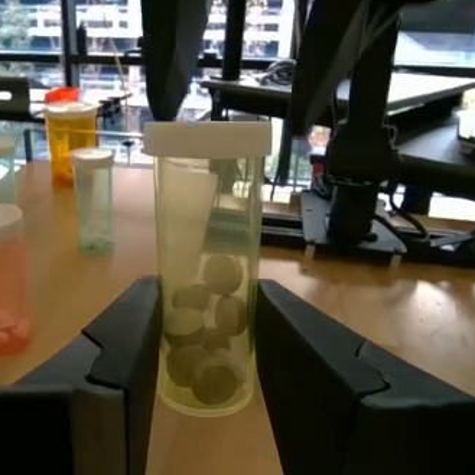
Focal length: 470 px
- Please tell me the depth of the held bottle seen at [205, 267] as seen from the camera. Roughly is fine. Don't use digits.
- Ten centimetres
